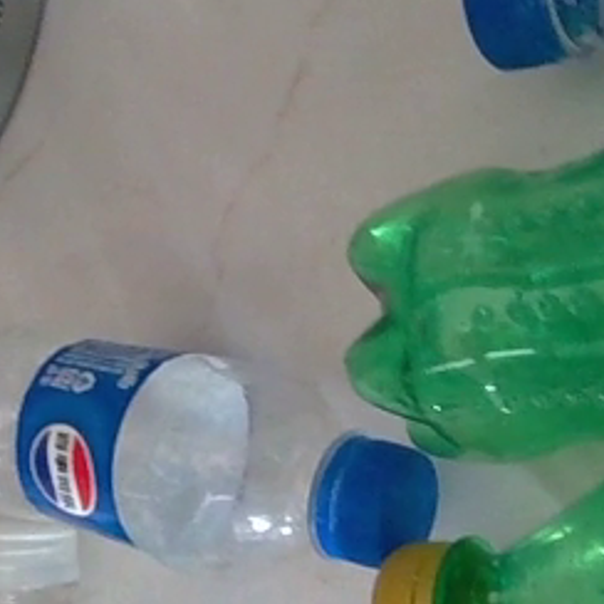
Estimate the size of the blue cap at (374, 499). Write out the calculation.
Physical span ~ 2.8 cm
Edge pixels: (359, 562), (388, 444)
Span in pixels = sqrt((388 - 359)**2 + (562 - 444)**2) = 122 px
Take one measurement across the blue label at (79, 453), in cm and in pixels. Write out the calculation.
Physical span ~ 5.1 cm
Edge pixels: (63, 518), (107, 343)
Span in pixels = sqrt((107 - 63)**2 + (518 - 343)**2) = 180 px
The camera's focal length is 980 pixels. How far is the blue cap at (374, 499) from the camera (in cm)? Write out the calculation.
Depth = focal length * physical span / span in pixels = 980 * 2.8 / 122 = 22.5 cm
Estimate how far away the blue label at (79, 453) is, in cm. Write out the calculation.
Depth = focal length * physical span / span in pixels = 980 * 5.1 / 180 = 27.8 cm
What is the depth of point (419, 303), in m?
0.195
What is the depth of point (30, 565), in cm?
32.0
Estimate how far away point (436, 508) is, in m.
0.250
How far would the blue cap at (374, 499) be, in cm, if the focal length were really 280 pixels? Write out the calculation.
Depth = focal length * physical span / span in pixels = 280 * 2.8 / 122 = 6.4 cm
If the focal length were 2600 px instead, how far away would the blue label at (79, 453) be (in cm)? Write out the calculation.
Depth = focal length * physical span / span in pixels = 2600 * 5.1 / 180 = 73.7 cm
